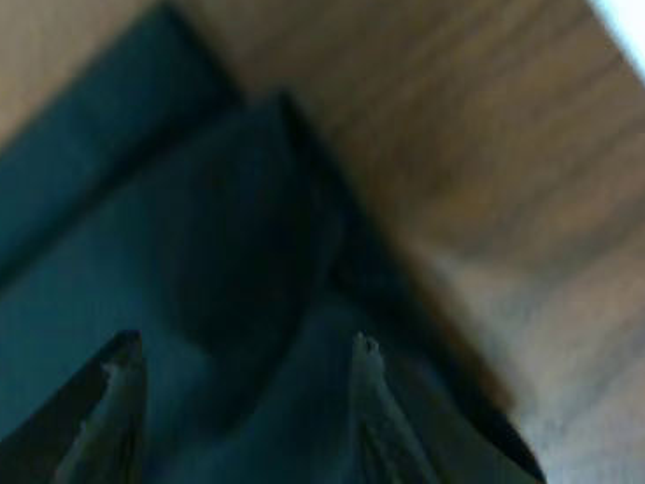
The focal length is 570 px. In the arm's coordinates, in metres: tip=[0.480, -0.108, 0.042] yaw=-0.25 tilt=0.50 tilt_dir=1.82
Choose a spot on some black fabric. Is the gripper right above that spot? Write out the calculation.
Black fabric: pixel (158, 220)
Where the gripper would land: (299, 305)
Gap right in the image ≈ -0.038 m
Gap up in the image ≈ 0.021 m
Image right, in the arm's axes = (cos(yaw), sin(yaw)) = (cos(-0.25), sin(-0.25)) = (0.969, -0.247)
Image up, in the arm's axes = (-sin(yaw), cos(yaw)) = (0.247, 0.969)
Move = gap right · image right + gap up · image up = -0.038 · (0.969, -0.247) + 0.021 · (0.247, 0.969) = (-0.032, 0.030) m
New position = tip + move = (0.480, -0.108) + (-0.032, 0.030) = (0.448, -0.078) m
Distance to move = √((-0.032)² + 0.030²) = 0.044 m
Lined up (within 0.02 m)? 0.044 ≥ 0.02, so no
